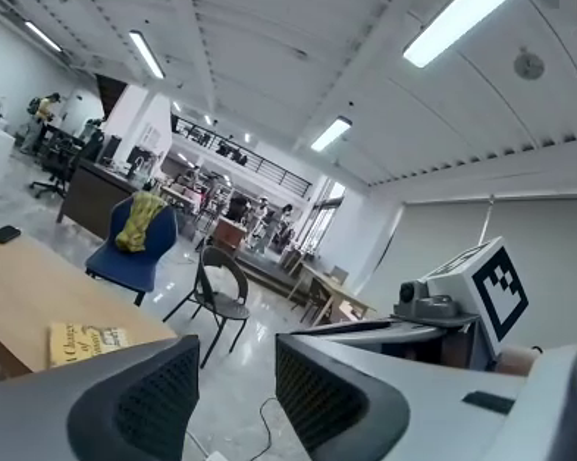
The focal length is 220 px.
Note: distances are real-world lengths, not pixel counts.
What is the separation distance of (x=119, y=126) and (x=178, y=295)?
4560 mm

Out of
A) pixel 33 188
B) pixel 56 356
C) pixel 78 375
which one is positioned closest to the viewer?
pixel 78 375

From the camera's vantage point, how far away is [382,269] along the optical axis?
3490mm

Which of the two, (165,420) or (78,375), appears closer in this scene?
(78,375)

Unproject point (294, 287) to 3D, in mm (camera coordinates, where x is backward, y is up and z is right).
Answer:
(-3964, -1011, 122)

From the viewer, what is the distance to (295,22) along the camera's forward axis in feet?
5.450

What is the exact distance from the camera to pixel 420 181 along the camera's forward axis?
3344mm

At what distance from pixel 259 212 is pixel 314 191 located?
4.134ft

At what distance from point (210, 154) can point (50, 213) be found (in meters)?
3.086

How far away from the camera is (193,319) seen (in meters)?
1.651

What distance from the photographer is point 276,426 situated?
1066mm

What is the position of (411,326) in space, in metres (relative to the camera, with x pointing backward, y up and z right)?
(-0.152, -0.068, 0.092)

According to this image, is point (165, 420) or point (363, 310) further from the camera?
point (363, 310)

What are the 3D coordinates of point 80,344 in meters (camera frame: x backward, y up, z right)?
(-0.360, -0.297, -0.497)

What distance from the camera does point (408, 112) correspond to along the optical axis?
2.255 meters

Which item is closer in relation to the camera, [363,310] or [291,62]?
[291,62]

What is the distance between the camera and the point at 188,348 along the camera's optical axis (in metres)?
0.090

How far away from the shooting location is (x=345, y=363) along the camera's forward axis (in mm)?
78

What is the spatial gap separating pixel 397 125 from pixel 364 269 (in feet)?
7.117

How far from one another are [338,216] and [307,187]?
2.919 feet

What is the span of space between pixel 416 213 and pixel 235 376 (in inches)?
132.72

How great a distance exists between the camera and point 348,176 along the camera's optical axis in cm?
442.7

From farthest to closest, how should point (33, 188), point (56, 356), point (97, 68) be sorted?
point (97, 68) → point (33, 188) → point (56, 356)
